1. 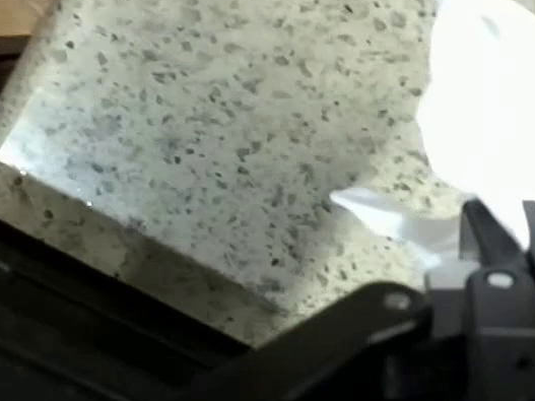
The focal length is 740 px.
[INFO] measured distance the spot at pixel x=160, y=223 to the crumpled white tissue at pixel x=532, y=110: 15.4cm.
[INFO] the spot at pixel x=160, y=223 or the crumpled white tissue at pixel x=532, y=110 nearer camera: The crumpled white tissue at pixel x=532, y=110.
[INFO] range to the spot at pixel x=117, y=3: 25.8cm.
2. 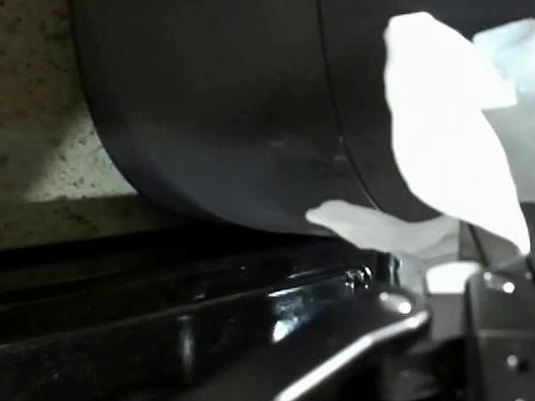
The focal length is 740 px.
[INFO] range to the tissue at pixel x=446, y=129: 15.0cm.
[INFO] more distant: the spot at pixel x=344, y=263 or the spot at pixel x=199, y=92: The spot at pixel x=344, y=263.
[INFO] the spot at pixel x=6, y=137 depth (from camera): 31.8cm.
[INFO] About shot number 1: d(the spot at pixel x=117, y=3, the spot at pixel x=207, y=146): 5.6cm.
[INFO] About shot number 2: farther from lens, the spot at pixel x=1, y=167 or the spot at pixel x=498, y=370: The spot at pixel x=1, y=167.
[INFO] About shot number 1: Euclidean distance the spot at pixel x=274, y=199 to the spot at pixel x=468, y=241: 12.3cm.
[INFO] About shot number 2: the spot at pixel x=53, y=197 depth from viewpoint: 33.3cm.
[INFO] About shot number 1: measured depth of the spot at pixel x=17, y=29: 102.6cm.
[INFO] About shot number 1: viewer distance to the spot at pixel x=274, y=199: 26.6cm.
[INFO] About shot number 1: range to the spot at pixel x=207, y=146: 26.5cm.
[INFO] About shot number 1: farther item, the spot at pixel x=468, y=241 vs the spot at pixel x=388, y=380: The spot at pixel x=468, y=241.
